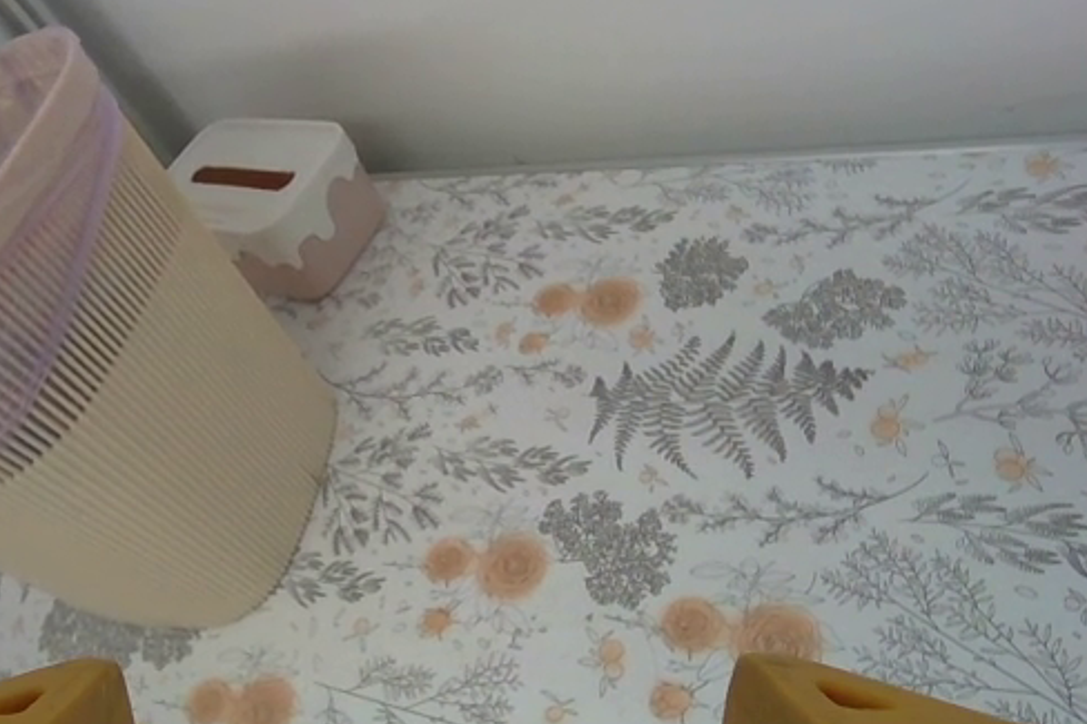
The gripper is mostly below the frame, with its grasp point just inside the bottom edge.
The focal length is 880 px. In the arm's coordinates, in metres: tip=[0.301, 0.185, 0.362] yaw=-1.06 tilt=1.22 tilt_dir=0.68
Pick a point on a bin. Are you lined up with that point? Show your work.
Bin: at (87, 428)
Going straight down, the gripper lands: below the image
Gap right in the image ≈ -0.248 m
Gap up in the image ≈ 0.226 m
Image right, in the arm's axes = (cos(yaw), sin(yaw)) = (cos(-1.06), sin(-1.06)) = (0.489, -0.872)
Image up, in the arm's axes = (-sin(yaw), cos(yaw)) = (0.872, 0.489)
Move = gap right × image right + gap up × image up = -0.248 × (0.489, -0.872) + 0.226 × (0.872, 0.489) = (0.076, 0.327) m
New position = tip + move = (0.301, 0.185) + (0.076, 0.327) = (0.377, 0.512) m
Distance to move = √(0.076² + 0.327²) = 0.336 m
Lined up (within 0.02 m)? 0.336 ≥ 0.02, so no
